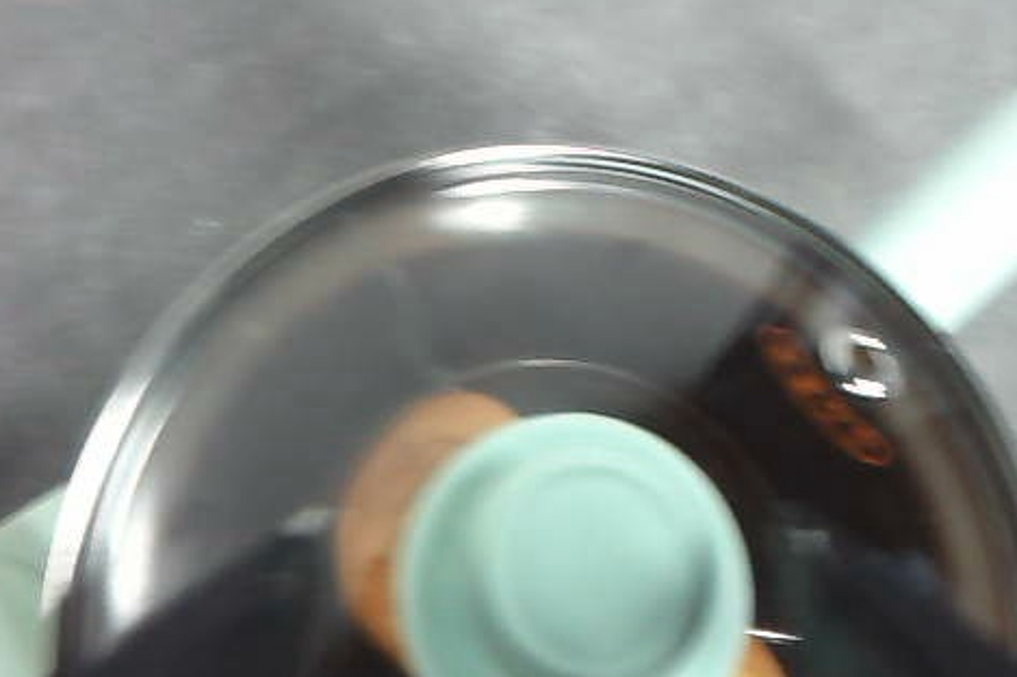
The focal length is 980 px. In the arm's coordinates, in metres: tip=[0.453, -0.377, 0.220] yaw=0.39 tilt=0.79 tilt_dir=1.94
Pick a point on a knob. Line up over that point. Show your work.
Knob: pixel (577, 593)
Going straight down, the gripper lands at: (559, 541)
Error right in the image ≈ 0.003 m
Error up in the image ≈ -0.007 m
Image right, in the arm's axes = (cos(yaw), sin(yaw)) = (cos(0.39), sin(0.39)) = (0.925, 0.380)
Image up, in the arm's axes = (-sin(yaw), cos(yaw)) = (-0.380, 0.925)
Move = error right × image right + error up × image up = 0.003 × (0.925, 0.380) + (-0.007) × (-0.380, 0.925) = (0.005, -0.005) m
Target = tip + move = (0.453, -0.377) + (0.005, -0.005) = (0.458, -0.382) m
Length of the move = √(0.005² + (-0.005)²) = 0.007 m
Already lined up (within 0.02 m)? 0.007 < 0.02, so yes
